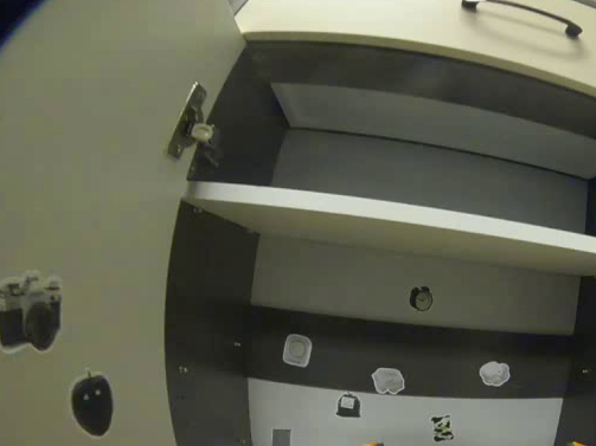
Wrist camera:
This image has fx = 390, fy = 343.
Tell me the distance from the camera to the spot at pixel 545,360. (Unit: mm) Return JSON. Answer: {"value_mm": 408}
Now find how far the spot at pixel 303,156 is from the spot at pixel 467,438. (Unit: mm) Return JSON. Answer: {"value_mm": 516}
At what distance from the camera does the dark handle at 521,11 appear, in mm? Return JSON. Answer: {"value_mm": 262}
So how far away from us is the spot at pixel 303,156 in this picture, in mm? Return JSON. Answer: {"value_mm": 541}
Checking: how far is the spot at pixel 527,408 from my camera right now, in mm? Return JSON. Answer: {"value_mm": 403}
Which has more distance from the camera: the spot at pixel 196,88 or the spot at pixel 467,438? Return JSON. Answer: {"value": "spot at pixel 467,438"}
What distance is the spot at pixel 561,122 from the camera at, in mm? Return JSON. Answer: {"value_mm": 300}
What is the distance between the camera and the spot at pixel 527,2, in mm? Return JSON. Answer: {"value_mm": 264}
